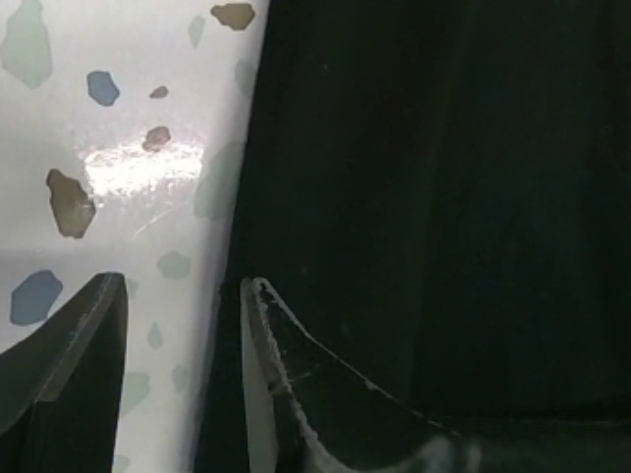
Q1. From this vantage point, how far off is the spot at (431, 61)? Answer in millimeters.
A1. 226 mm.

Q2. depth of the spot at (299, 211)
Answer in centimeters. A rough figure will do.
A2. 21 cm.

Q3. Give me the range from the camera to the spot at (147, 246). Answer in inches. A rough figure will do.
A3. 8 in.

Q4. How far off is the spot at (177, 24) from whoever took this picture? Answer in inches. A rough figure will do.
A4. 7 in.

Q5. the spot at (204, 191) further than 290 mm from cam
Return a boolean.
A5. False

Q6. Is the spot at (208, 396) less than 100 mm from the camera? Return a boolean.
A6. False

